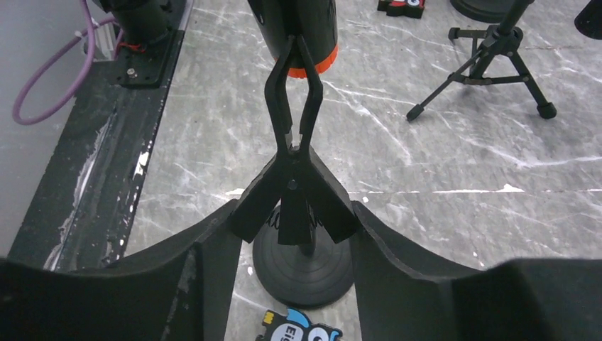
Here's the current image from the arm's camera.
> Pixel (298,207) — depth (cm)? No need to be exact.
Looks like 12 cm.
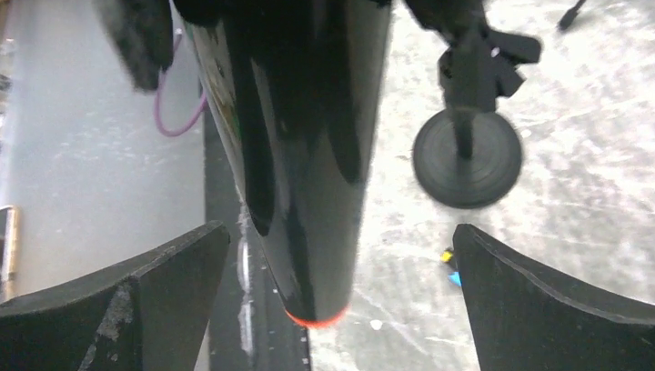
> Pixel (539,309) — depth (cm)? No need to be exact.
Looks like 8 cm.
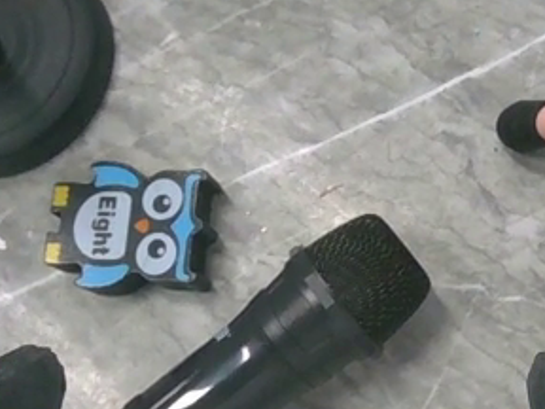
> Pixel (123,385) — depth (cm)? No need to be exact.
Looks like 34 cm.
